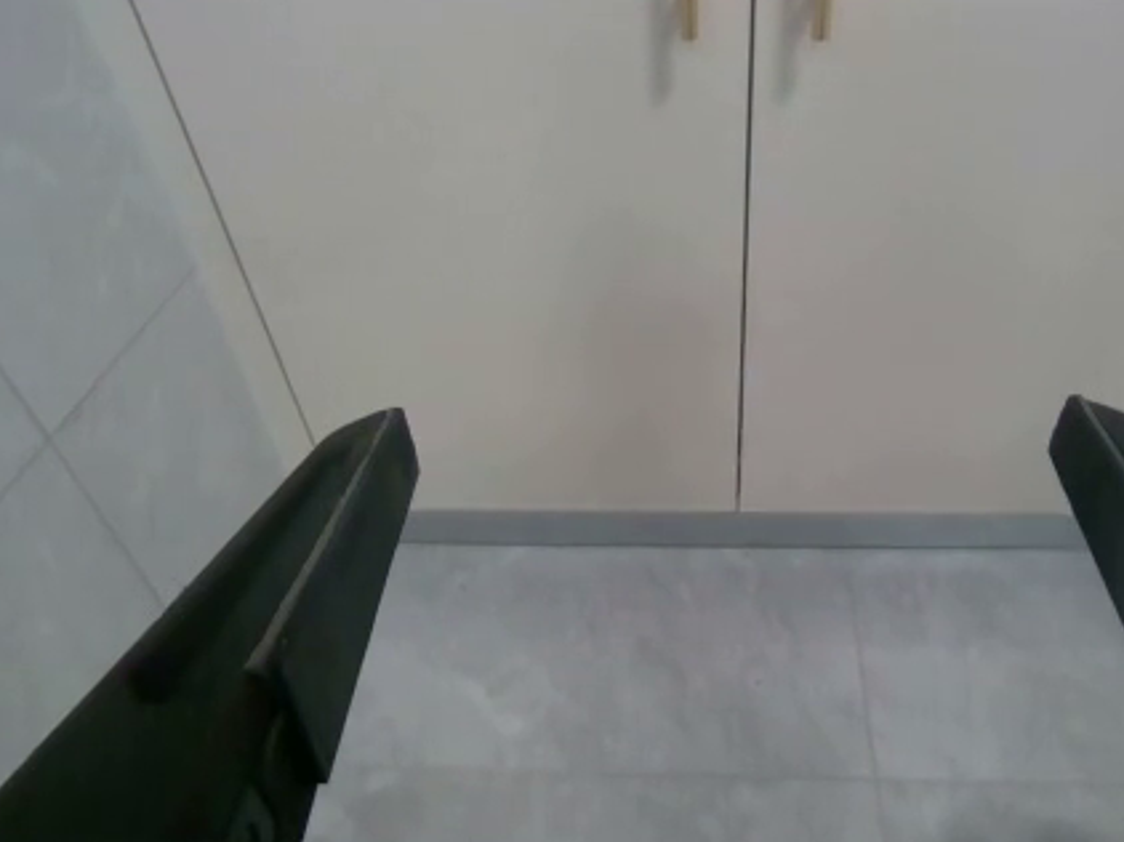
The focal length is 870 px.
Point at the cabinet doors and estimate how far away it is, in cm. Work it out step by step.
Location: (491, 249)
Edge pixels: (238, 246), (741, 246)
Apparent span = 741 − 238 = 503 px
Physical span ≈ 39.0 cm
Distance from the camera = focal length × physical span / apparent span = 870 × 39.0 / 503 = 67.5 cm
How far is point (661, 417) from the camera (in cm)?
79.6
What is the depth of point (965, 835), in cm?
74.9
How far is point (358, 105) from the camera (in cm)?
59.4
